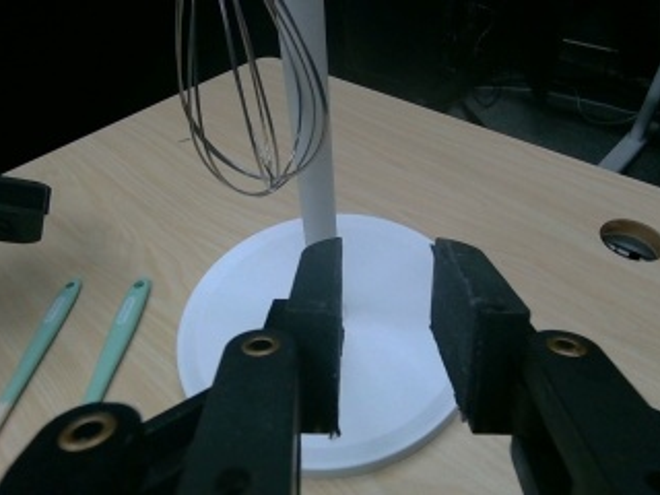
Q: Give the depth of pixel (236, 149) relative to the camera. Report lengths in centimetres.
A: about 50 centimetres
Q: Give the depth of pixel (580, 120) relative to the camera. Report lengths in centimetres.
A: about 164 centimetres
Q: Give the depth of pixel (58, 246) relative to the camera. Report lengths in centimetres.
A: about 41 centimetres
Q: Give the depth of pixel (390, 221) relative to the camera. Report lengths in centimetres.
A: about 37 centimetres
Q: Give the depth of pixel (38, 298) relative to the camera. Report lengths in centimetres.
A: about 36 centimetres
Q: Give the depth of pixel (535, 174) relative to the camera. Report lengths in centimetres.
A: about 42 centimetres
